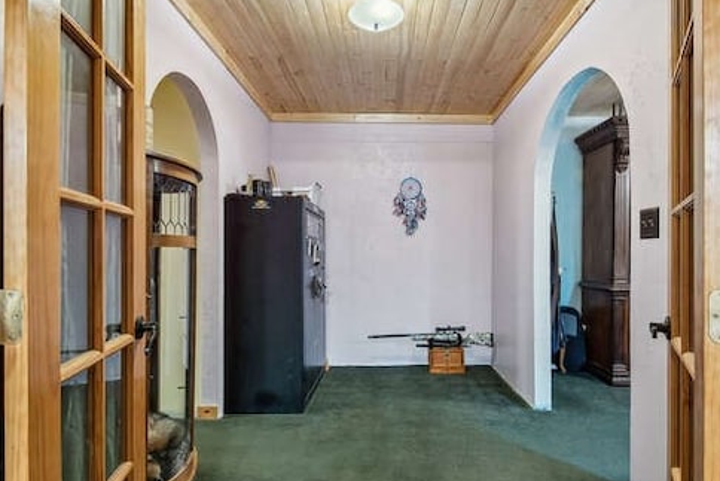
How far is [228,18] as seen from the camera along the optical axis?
2965 millimetres

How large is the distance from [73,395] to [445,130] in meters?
4.36

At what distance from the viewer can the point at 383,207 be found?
491 cm

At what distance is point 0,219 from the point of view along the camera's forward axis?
932mm

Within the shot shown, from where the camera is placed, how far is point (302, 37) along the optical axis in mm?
3213

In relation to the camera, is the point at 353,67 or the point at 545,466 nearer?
the point at 545,466

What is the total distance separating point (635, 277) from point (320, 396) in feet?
8.53

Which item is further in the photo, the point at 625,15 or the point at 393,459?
the point at 393,459

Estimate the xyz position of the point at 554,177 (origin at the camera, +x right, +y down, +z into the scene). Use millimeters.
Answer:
(2000, -637, 4895)

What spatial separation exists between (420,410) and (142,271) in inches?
102

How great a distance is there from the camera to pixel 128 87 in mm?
1364

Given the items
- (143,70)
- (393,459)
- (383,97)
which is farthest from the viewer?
(383,97)

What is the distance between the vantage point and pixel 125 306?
4.40ft

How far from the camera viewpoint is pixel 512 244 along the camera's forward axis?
4041 mm

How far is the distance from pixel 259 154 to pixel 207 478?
114 inches

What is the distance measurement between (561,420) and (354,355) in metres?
2.22

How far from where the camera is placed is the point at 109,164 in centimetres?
130

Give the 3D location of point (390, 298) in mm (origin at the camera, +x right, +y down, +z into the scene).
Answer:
(319, 599, 4901)

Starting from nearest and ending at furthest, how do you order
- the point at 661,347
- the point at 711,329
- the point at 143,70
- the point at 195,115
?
the point at 711,329
the point at 143,70
the point at 661,347
the point at 195,115

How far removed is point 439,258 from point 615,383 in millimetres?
1937

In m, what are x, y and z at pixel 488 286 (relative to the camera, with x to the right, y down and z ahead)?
(1.32, 0.47, 4.85)

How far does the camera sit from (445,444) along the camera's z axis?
2.82m

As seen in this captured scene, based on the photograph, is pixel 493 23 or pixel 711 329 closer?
pixel 711 329
